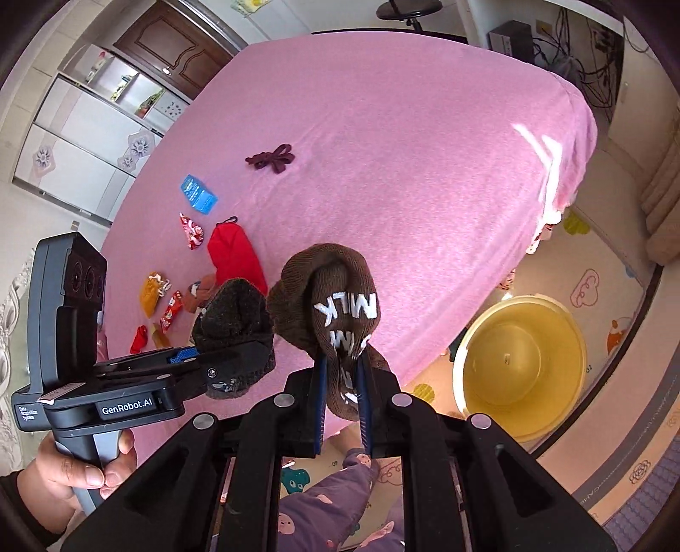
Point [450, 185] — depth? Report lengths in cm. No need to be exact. 27 cm.
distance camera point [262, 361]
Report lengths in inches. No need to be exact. Looks like 6 in.
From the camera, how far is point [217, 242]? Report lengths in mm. Roughly 446 mm from the viewpoint.
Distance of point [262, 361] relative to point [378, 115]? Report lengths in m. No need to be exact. Roughly 0.39 m in a straight line.
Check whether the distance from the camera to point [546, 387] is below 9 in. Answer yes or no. no
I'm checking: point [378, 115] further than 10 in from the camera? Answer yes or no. yes
